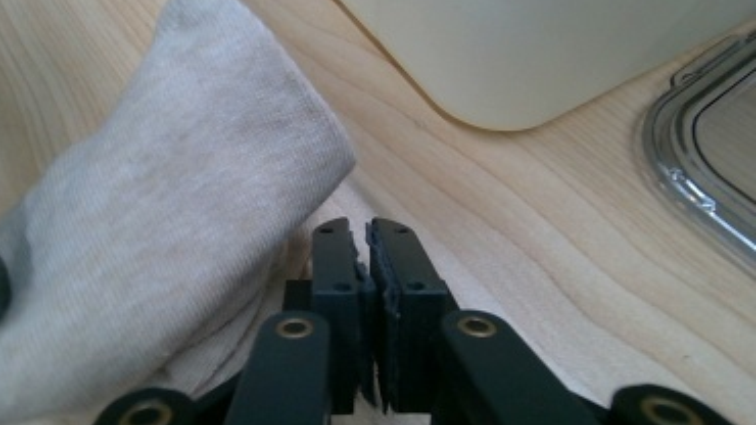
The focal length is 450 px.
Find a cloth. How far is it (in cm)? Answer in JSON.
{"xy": [150, 254], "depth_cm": 7.9}
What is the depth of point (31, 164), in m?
0.128
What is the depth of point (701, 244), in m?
0.122
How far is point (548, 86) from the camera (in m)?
0.117
